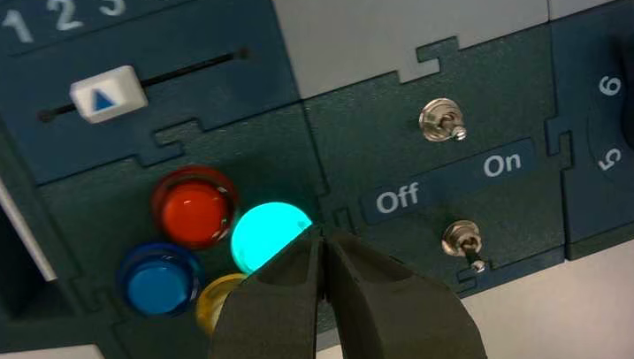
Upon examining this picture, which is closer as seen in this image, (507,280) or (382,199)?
(382,199)

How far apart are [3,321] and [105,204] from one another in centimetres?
6.4

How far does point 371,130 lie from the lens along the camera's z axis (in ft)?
0.481

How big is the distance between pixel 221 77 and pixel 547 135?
133 millimetres

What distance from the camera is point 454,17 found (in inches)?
5.52

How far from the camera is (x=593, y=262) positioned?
0.304 metres

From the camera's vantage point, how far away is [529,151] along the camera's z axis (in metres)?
0.163

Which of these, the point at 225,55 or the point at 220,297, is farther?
the point at 220,297

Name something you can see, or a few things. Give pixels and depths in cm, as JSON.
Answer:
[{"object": "green button", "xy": [266, 233], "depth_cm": 14.7}, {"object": "white slider", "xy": [110, 95], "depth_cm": 11.2}]

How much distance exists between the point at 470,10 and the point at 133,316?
17.5 centimetres

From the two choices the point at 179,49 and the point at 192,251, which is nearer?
the point at 179,49

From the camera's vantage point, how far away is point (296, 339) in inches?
2.76

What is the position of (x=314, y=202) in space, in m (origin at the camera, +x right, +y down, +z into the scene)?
(-0.001, 0.009, 0.151)

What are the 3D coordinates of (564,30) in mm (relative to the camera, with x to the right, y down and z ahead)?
(94, -57, 150)

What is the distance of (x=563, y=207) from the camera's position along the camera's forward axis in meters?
0.175

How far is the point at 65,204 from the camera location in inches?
5.22

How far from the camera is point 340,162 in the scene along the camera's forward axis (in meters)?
0.148
